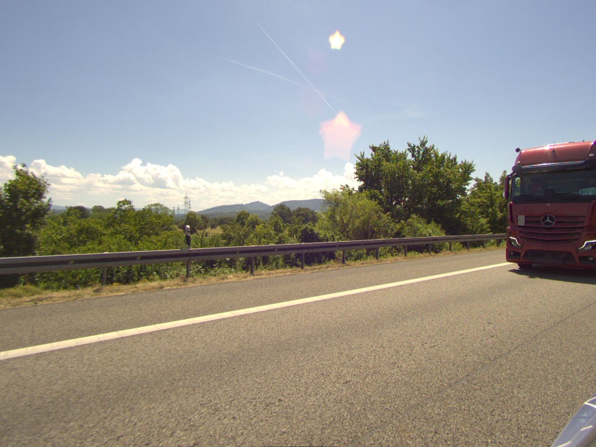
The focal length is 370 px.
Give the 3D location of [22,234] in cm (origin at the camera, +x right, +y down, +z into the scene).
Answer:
(-774, 30, 1042)

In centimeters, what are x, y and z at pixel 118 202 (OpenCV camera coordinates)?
(-642, -74, 1325)

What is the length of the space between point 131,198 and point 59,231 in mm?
2469

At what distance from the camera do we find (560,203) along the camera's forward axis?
10648mm

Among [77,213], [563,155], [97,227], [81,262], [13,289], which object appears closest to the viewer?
[81,262]

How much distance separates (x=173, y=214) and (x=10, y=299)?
265 inches

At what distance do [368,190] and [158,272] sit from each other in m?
17.7

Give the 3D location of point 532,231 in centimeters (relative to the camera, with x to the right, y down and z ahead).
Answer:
(715, 22, 1126)

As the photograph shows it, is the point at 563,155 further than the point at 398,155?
No

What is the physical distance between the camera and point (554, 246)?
1078 cm

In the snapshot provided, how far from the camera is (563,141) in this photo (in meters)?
11.2

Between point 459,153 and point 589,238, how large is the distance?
79.3 feet

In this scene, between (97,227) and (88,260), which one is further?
(97,227)

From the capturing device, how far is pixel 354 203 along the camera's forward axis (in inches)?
800

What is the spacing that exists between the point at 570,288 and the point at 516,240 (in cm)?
370

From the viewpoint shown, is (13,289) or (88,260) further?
(13,289)

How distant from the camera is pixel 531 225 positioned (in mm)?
11282

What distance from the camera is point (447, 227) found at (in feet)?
92.8

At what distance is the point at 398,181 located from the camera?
26.3 meters

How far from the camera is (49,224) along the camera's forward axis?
489 inches

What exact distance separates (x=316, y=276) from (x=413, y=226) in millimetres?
14624

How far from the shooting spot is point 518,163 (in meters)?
11.7

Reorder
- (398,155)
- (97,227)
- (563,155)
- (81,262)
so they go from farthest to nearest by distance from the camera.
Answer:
(398,155) > (97,227) > (563,155) > (81,262)
